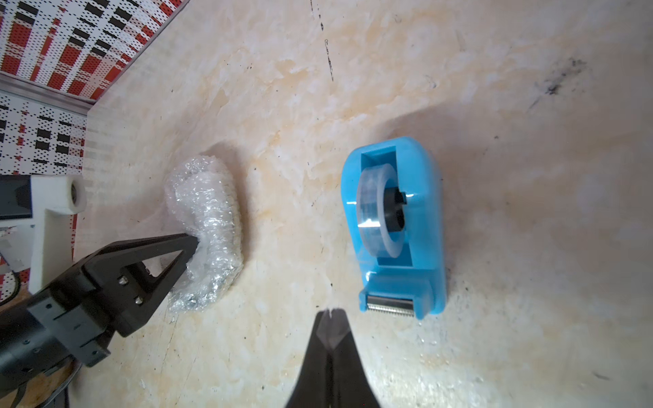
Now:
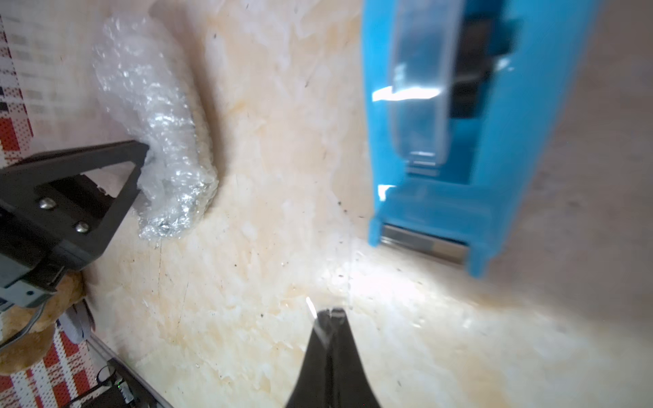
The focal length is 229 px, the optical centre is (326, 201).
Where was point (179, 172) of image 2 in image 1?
[218, 258]
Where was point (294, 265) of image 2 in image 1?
[296, 335]
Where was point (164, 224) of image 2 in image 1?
[193, 299]
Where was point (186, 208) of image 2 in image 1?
[216, 286]
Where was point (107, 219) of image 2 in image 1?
[157, 293]
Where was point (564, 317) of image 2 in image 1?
[478, 369]
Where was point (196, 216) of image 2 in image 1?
[221, 292]
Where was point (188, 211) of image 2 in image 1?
[217, 288]
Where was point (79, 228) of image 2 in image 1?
[137, 301]
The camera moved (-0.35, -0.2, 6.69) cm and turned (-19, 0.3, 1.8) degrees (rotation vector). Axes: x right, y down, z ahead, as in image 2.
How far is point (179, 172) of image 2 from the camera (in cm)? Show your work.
Same point in image 1: (218, 258)
Lens distortion: small
Without the rotation = (218, 258) rotated by (19, -0.3, -1.8) degrees = (220, 184)
Disparity in x = 220 − 179 = 41 px
Pixels from centre = 220 − 326 = -106 px
Depth = (focal length × move right − pixels from centre × move ahead) / disparity = (229 × (-0.35) − (-106) × 6.69) / 41 = (-80.15 − (-709.14)) / 41 = 628.99 / 41 = 15.3 cm
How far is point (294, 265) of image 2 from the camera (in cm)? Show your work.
Same point in image 1: (296, 335)
Lens distortion: small, but non-square pixels can throw off triangulation
Depth ≈ 16.0 cm
